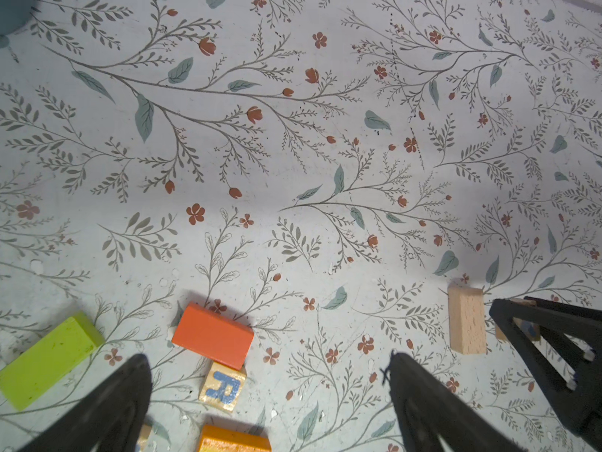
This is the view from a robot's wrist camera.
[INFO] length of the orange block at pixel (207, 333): 60 millimeters.
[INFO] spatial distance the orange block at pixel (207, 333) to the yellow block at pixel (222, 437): 79 millimeters.
